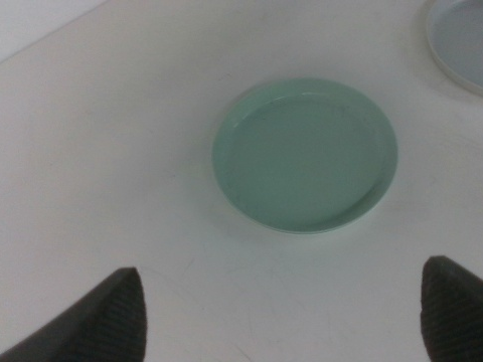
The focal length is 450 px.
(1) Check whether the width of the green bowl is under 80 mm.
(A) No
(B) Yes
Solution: (A)
